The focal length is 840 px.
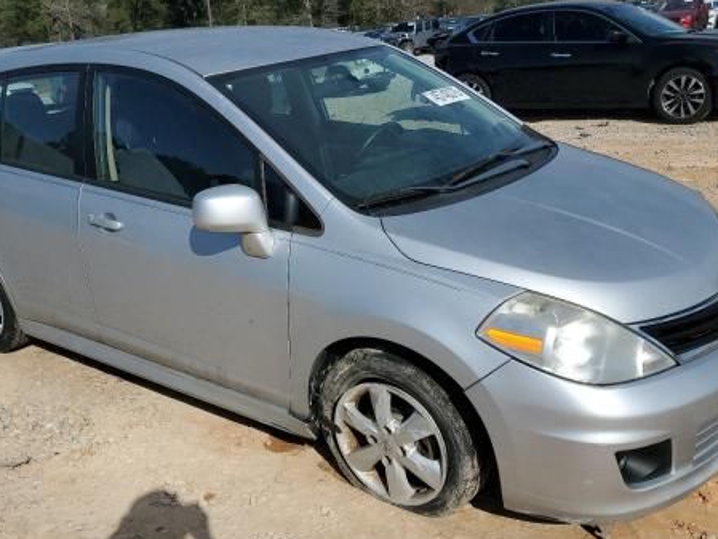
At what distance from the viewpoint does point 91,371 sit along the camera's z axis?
461cm

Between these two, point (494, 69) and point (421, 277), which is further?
point (494, 69)

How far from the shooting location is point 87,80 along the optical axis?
3.85 metres

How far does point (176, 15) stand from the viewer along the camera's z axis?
63.4 m

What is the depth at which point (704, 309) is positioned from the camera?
2781mm

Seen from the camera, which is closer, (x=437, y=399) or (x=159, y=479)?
(x=437, y=399)

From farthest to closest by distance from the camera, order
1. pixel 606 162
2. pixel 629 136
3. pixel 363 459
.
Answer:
pixel 629 136, pixel 606 162, pixel 363 459

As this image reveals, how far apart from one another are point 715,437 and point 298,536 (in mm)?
1511

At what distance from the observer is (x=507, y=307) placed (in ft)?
8.80

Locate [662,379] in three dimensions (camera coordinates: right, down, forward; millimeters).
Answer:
(939, 341, 2609)

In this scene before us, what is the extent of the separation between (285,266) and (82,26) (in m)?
59.4

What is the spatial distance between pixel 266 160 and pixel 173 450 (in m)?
1.43

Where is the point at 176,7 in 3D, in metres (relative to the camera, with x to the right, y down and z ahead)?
(-13.66, -19.65, 63.09)

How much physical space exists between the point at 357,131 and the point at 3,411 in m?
2.35

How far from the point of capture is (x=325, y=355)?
3123 millimetres

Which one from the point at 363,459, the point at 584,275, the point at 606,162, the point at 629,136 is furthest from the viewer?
the point at 629,136

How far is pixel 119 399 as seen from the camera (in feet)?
14.0

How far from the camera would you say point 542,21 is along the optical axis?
10.9 metres

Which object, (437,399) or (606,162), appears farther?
(606,162)

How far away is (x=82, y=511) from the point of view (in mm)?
3398

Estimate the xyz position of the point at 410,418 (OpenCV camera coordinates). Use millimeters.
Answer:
(181, 526, 2972)

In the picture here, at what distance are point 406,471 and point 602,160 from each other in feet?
5.68

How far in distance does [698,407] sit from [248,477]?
5.95 ft
